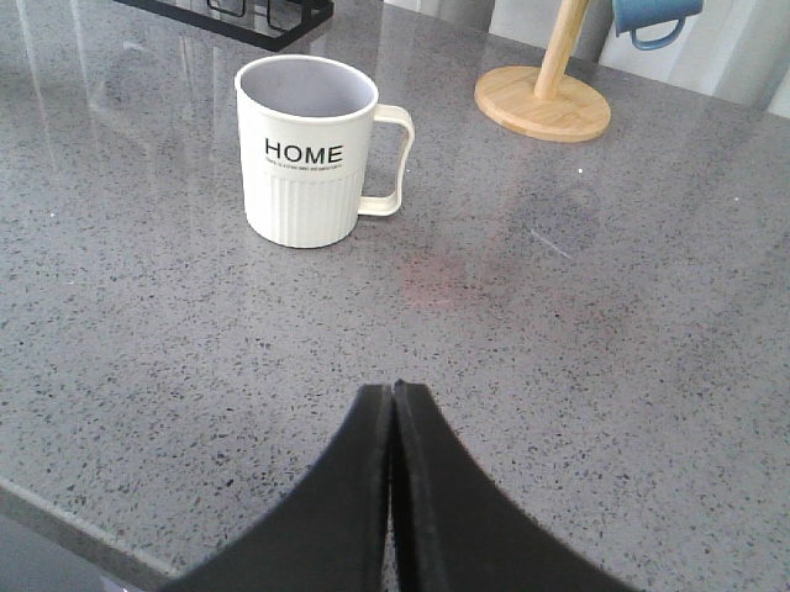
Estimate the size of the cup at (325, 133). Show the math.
Real size ~ 12.1 cm
Opposite edges: (320, 57), (334, 241)
Size in pixels = sqrt((334 - 320)**2 + (241 - 57)**2) = 185 px
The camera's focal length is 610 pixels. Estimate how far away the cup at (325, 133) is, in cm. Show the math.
Distance = focal length * real size / size in pixels = 610 * 12.1 / 185 = 39.9 cm
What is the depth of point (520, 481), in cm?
29.1
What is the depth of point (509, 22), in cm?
72.7
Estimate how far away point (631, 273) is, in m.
0.429
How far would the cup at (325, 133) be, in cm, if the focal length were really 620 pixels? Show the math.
Distance = focal length * real size / size in pixels = 620 * 12.1 / 185 = 40.6 cm
